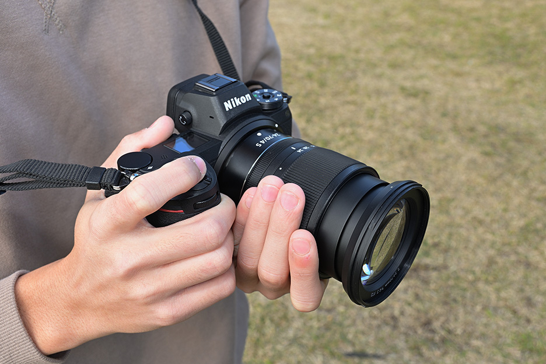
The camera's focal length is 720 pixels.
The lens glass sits 42.1 centimetres from the camera.
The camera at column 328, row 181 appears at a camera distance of 40.4 centimetres.
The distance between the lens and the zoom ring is 40.8 centimetres.
